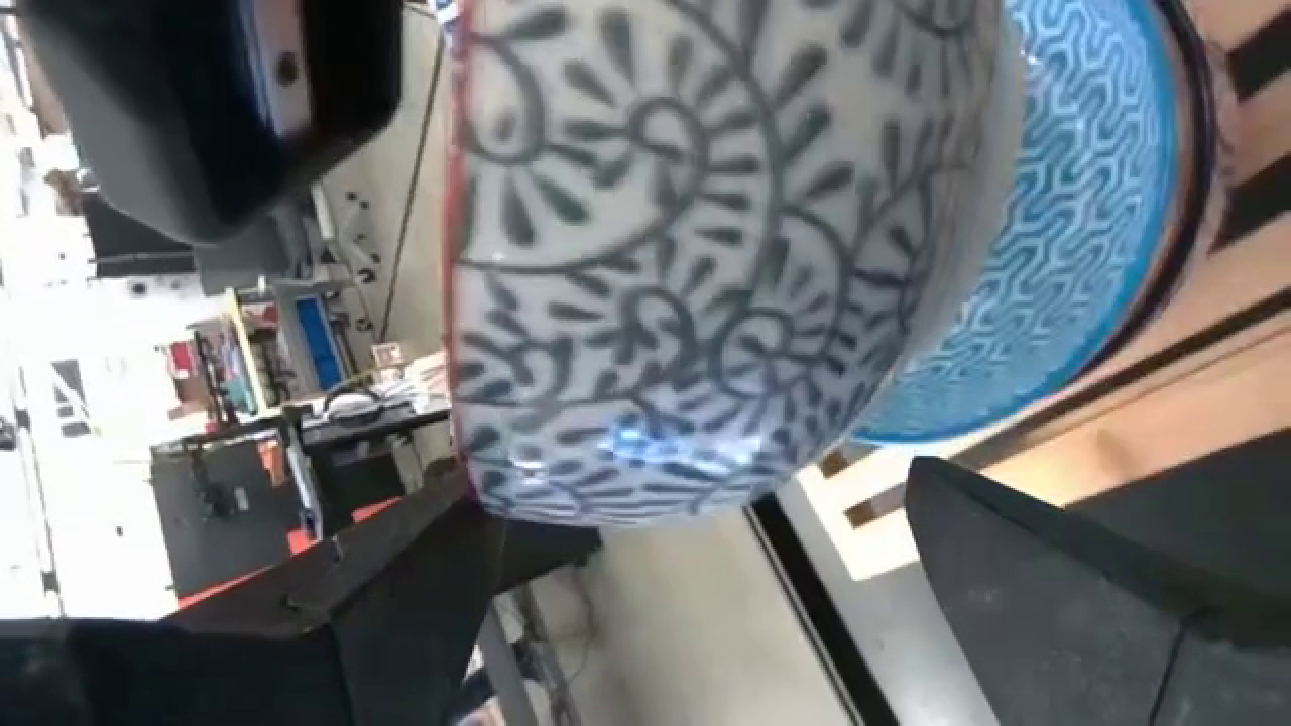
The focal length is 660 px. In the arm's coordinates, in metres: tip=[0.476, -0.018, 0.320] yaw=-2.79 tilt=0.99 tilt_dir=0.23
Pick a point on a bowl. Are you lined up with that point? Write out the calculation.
Bowl: pixel (715, 184)
Where the gripper would land, going straight down: (1116, 364)
Offset right in the picture: about 0.026 m, after correcting for the viewing angle (in raw pixels, the point is left of the landing spot)
Offset up in the picture: about 0.048 m
Picture right, in the arm's axes = (cos(yaw), sin(yaw)) = (cos(-2.79), sin(-2.79)) = (-0.939, -0.344)
Picture up, in the arm's axes = (-sin(yaw), cos(yaw)) = (0.344, -0.939)
Move = offset right * picture right + offset up * picture up = 0.026 * (-0.939, -0.344) + 0.048 * (0.344, -0.939) = (-0.008, -0.054) m
Goal = tip + move = (0.476, -0.018) + (-0.008, -0.054) = (0.468, -0.072) m
Length of the move = sqrt((-0.008)^2 + (-0.054)^2) = 0.055 m
Lined up (within 0.02 m)? 0.055 >= 0.02, so no
